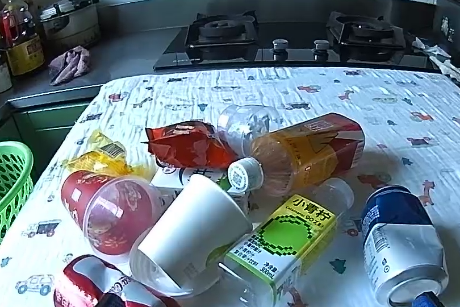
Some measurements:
the cloth seen at x=69, y=66 vs the white paper cup seen at x=192, y=235 farther ... the cloth
the white paper cup seen at x=192, y=235 width (real) ... 8 cm
